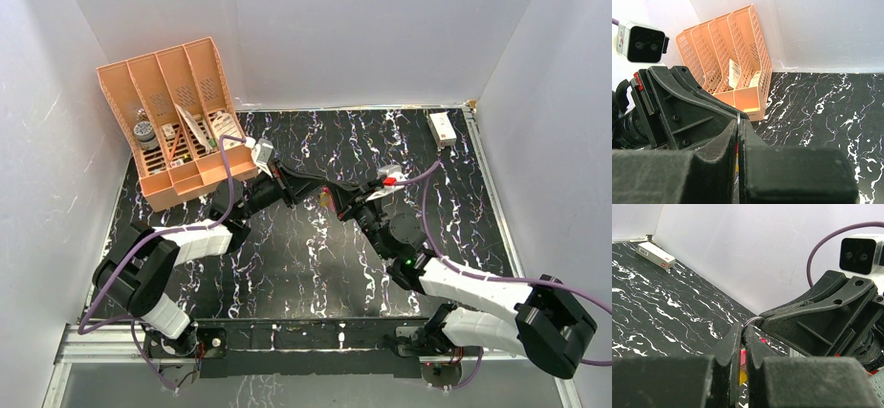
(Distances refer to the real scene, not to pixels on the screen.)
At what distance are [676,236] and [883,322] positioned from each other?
0.75 meters

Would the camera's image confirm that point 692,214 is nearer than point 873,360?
No

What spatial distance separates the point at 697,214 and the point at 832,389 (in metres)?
0.75

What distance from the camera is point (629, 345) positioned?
328 mm

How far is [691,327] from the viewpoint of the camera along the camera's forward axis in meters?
0.46

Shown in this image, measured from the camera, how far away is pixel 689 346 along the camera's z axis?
0.41 meters

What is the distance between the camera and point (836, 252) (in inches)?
22.55

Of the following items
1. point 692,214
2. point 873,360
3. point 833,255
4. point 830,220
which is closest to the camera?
point 873,360

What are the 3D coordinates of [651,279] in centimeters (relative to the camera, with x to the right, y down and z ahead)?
(-28.6, -8.4, 50.8)

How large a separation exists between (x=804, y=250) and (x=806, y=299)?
19.15 inches

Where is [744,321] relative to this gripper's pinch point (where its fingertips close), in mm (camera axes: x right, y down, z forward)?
(0, 34, 468)

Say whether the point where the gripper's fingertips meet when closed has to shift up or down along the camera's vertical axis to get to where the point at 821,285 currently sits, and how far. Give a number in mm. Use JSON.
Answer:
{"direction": "up", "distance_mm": 44}

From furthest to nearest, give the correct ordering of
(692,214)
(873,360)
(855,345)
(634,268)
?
(692,214) > (634,268) > (873,360) > (855,345)

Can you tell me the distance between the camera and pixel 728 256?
2.208 ft

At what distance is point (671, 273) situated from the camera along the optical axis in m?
0.59

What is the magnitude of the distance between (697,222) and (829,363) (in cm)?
74.1

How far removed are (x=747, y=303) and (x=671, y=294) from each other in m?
0.32

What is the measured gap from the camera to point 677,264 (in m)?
0.66

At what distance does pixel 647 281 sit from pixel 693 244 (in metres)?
0.28

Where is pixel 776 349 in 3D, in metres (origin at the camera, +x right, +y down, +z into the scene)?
(0.113, 0.151, 0.600)

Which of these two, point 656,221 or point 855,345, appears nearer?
point 855,345

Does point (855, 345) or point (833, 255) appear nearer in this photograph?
point (855, 345)

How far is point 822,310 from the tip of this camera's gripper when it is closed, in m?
0.08

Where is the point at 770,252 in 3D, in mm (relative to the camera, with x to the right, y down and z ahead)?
(97, -206, 626)

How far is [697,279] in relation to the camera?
2.158ft

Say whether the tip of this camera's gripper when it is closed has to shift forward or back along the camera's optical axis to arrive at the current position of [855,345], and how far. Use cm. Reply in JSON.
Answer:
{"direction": "forward", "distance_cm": 2.4}

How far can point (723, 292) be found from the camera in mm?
691
